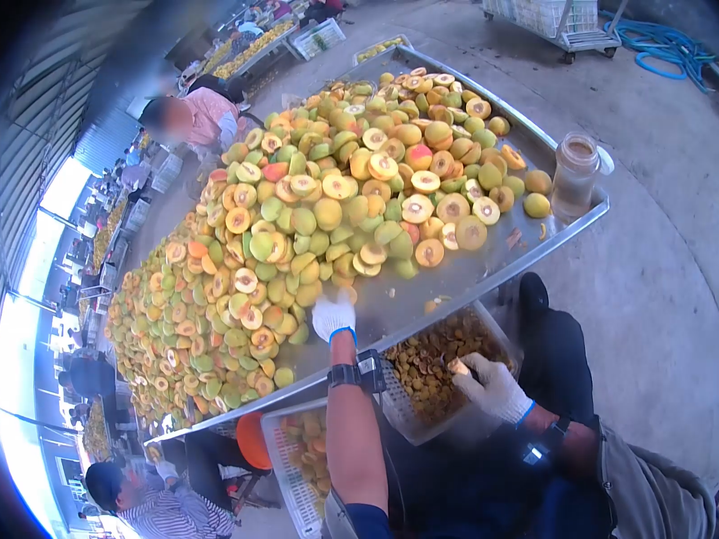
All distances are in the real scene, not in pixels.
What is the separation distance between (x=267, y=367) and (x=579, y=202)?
2.732 ft

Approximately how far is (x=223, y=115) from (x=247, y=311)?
3.901 ft

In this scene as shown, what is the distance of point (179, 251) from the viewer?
2.308 feet

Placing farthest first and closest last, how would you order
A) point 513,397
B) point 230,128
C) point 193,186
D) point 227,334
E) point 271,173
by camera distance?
point 193,186 > point 230,128 > point 227,334 > point 271,173 > point 513,397

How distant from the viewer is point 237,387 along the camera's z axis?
68.5 cm

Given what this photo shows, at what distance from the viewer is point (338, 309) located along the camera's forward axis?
1.756ft

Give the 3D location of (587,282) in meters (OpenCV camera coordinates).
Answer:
(0.808, 0.041, 0.739)

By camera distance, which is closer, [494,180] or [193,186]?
[494,180]

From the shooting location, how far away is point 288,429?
85.8 cm

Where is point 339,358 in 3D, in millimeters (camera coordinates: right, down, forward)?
(-35, 150, 452)

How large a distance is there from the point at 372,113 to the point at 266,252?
19.09 inches

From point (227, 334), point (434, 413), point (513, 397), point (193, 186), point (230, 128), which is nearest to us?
point (513, 397)

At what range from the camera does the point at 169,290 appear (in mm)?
717

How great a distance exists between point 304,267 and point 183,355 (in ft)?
1.923

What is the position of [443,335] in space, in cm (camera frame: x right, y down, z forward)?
(27.2, 21.6, 85.4)

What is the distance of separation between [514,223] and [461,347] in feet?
1.445

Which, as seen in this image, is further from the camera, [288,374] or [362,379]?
[288,374]

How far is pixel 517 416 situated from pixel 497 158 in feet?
1.734

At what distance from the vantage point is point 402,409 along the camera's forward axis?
70.3 cm

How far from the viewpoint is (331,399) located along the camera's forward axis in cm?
40.3

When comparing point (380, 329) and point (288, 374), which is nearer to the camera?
point (380, 329)

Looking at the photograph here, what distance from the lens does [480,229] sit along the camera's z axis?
522 millimetres

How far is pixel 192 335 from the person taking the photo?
0.739 m
